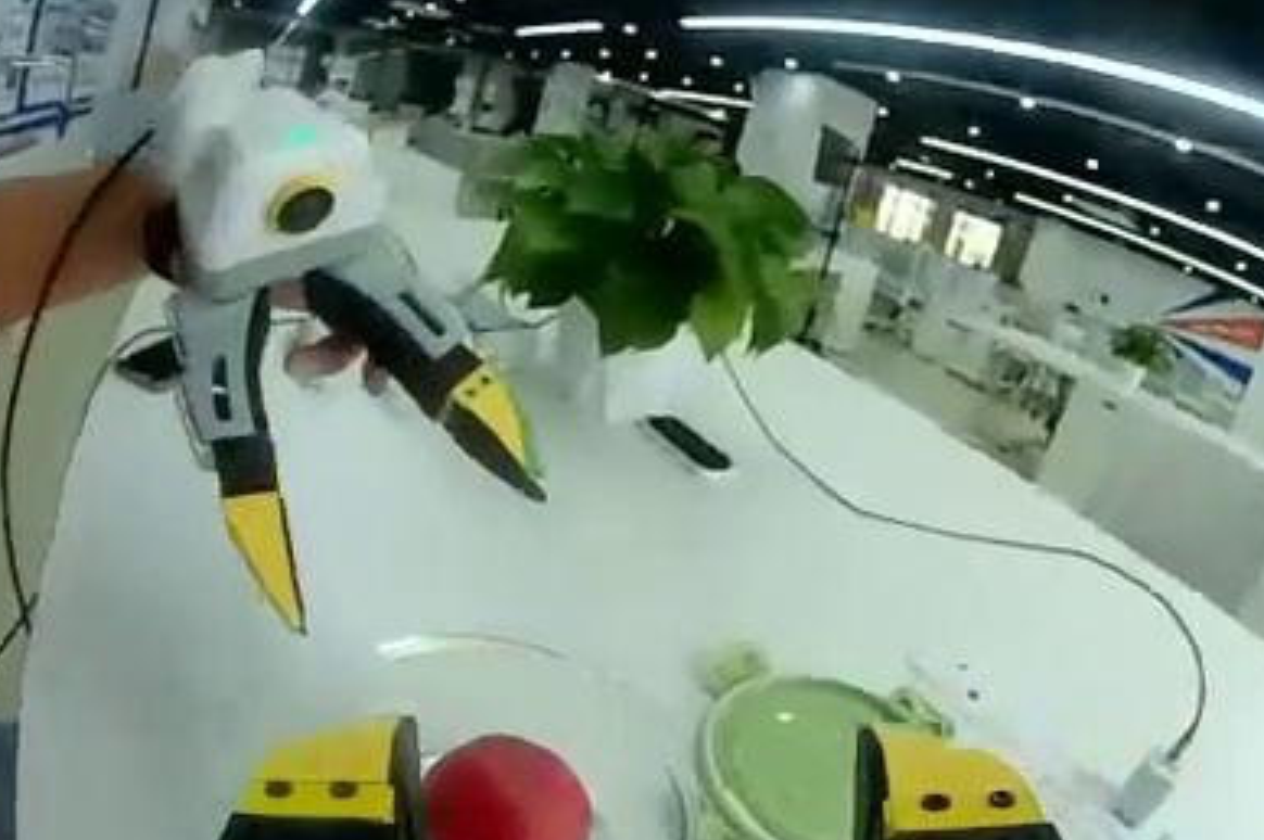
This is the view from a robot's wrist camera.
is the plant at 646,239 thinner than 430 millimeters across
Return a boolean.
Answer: true
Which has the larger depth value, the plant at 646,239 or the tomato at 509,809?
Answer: the plant
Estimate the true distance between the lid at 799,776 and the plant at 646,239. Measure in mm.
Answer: approximately 463 millimeters
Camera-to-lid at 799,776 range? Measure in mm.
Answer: approximately 352 millimeters
